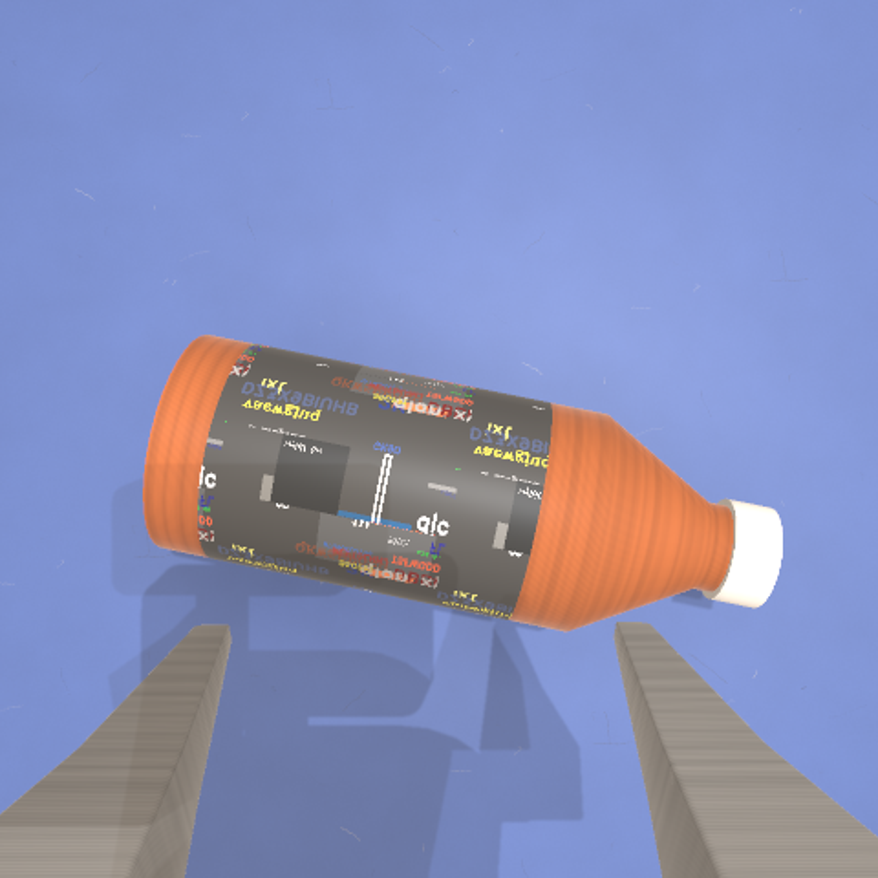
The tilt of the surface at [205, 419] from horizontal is 13 deg.
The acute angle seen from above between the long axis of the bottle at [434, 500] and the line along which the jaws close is 12 deg.
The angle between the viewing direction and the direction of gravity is 3 deg.
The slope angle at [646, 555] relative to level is 32 deg.
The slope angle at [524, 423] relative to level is 46 deg.
